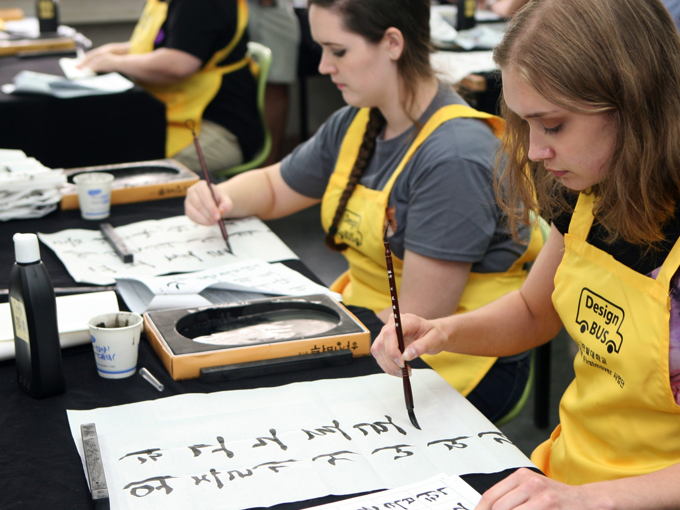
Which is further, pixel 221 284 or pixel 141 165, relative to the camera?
pixel 141 165

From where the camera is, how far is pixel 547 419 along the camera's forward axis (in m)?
2.46

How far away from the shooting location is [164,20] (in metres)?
3.19

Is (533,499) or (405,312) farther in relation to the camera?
(405,312)

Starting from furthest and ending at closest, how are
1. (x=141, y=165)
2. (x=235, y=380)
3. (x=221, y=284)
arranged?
(x=141, y=165)
(x=221, y=284)
(x=235, y=380)

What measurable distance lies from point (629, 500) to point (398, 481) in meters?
0.24

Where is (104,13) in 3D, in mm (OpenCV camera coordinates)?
(-1295, -1331, 5045)

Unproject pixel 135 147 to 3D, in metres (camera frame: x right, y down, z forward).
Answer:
(-0.67, -0.35, 2.98)

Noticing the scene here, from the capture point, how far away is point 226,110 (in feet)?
10.8

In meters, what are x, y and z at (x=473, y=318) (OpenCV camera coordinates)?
(0.19, 0.09, 1.28)

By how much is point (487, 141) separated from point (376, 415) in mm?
683

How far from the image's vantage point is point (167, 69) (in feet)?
10.1

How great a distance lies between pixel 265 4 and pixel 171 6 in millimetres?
1444

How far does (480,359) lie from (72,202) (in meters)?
0.96

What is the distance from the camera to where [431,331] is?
3.90ft

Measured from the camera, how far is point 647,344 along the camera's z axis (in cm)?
105

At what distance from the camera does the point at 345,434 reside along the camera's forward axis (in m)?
1.06

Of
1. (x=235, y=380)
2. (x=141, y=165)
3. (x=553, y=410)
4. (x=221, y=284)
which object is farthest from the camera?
(x=553, y=410)

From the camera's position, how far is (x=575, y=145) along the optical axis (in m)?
1.01

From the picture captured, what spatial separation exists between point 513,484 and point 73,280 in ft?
3.17

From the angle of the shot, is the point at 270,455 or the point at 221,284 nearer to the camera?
the point at 270,455

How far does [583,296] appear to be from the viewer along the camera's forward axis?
3.80 feet

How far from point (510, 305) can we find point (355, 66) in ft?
1.90
